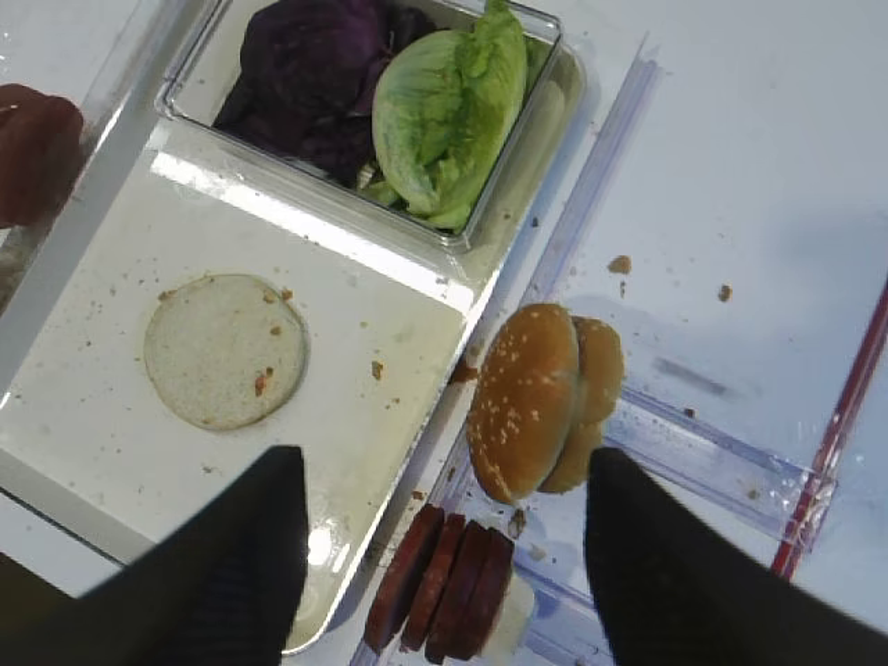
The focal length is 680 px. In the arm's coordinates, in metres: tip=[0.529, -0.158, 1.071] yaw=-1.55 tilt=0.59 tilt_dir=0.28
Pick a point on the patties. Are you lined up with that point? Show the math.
Patties: at (444, 583)
Where the gripper would land: (511, 467)
Gap right in the picture ≈ -0.032 m
Gap up in the picture ≈ -0.052 m
Picture right, in the arm's axes = (cos(yaw), sin(yaw)) = (cos(-1.55), sin(-1.55)) = (0.021, -1.000)
Picture up, in the arm's axes = (-sin(yaw), cos(yaw)) = (1.000, 0.021)
Move = gap right · picture right + gap up · picture up = -0.032 · (0.021, -1.000) + (-0.052) · (1.000, 0.021) = (-0.053, 0.031) m
Target = tip + move = (0.529, -0.158) + (-0.053, 0.031) = (0.476, -0.127) m
Distance to move = √((-0.053)² + 0.031²) = 0.061 m
Lined up (within 0.02 m)? 0.061 ≥ 0.02, so no
